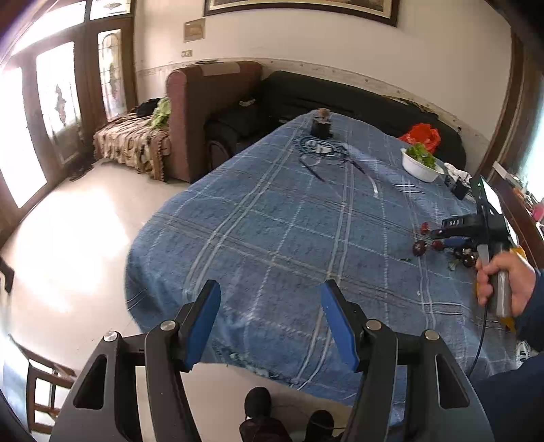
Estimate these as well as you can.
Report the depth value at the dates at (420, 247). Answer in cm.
Approximately 28.7 centimetres.
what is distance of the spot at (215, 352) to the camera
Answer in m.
Approximately 0.312 metres.
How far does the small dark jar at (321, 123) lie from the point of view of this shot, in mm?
Approximately 547 millimetres.
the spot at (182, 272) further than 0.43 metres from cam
No.
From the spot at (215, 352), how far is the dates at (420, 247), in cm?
Approximately 39.5 centimetres.
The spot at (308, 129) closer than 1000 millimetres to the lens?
Yes.
